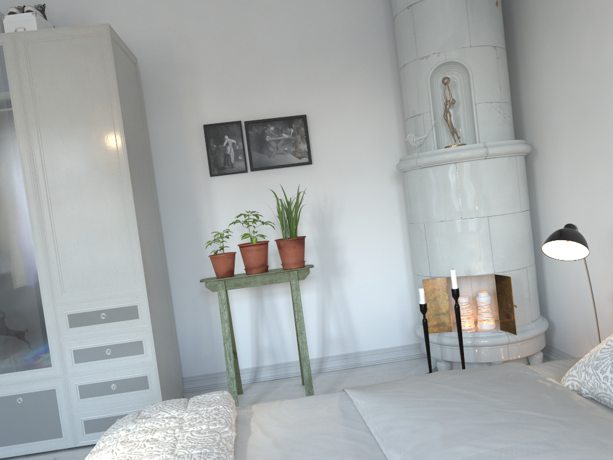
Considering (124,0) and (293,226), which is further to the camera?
(124,0)

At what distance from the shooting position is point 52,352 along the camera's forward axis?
9.10ft

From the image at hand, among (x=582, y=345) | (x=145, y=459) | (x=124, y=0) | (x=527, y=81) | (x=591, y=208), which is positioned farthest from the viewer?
(x=124, y=0)

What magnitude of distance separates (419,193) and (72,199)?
1896 millimetres

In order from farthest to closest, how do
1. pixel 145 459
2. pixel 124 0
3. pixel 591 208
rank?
pixel 124 0
pixel 591 208
pixel 145 459

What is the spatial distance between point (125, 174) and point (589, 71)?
237 cm

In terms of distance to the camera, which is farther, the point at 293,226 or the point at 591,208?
the point at 293,226

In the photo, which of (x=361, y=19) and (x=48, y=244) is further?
(x=361, y=19)

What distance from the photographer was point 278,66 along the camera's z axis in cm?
353

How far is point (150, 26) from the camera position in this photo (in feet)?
11.3

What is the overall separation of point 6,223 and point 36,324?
39.1 inches

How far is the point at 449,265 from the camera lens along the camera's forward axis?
2979 millimetres

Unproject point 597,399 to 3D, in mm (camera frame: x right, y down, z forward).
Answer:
(727, 398, 1325)

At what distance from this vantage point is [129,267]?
9.15ft

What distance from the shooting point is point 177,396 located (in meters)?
3.26

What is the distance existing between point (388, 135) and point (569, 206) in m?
1.25

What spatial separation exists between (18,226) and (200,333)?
2.52 meters

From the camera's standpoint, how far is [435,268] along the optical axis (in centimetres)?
304

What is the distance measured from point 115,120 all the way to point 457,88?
6.18ft

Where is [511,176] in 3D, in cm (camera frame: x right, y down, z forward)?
(113, -35, 292)

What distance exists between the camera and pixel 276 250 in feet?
11.8

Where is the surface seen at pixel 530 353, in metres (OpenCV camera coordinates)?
(1.25, 0.64, 2.96)

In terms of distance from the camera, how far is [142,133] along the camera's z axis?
322 cm
